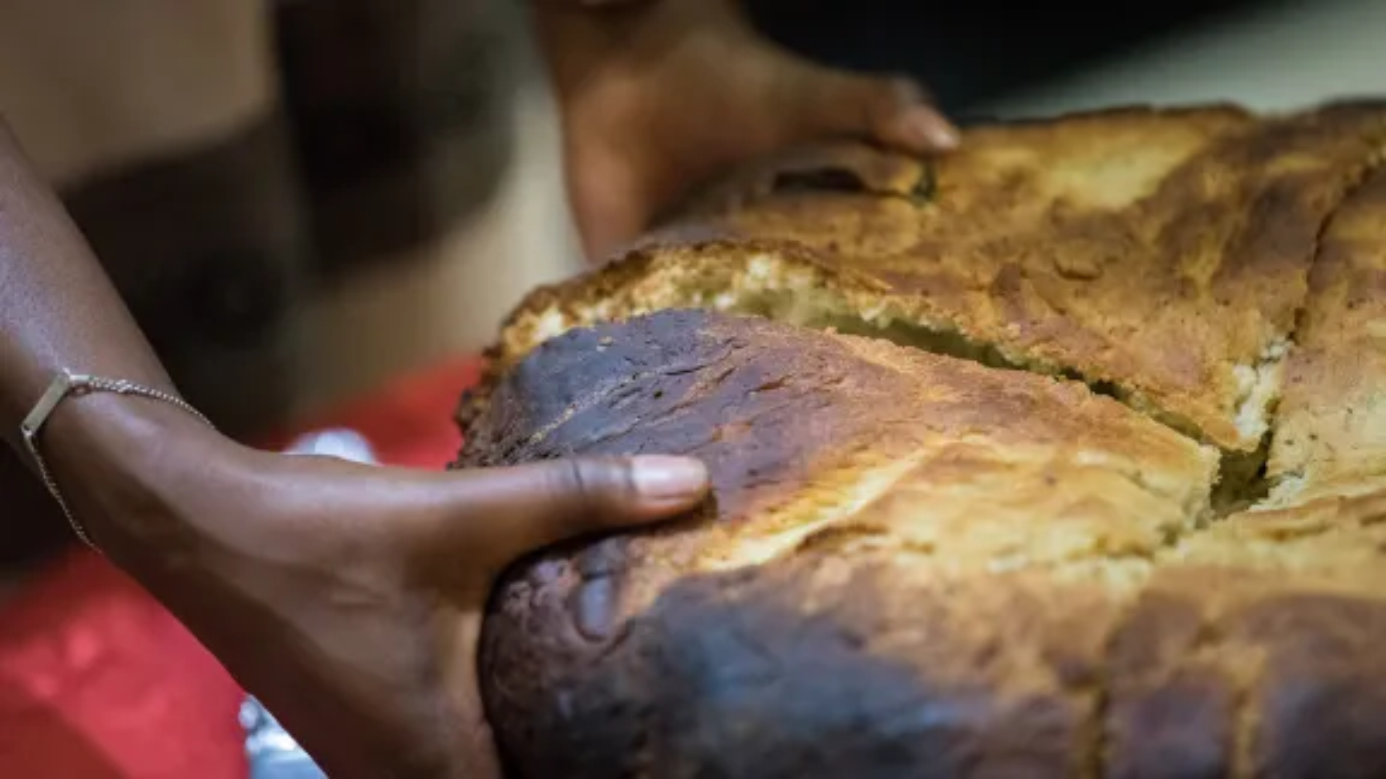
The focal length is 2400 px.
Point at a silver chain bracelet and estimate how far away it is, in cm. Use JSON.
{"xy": [78, 390], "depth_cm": 55.3}
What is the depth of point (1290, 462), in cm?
55.8
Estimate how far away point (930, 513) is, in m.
0.52
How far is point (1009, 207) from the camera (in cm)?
65.3
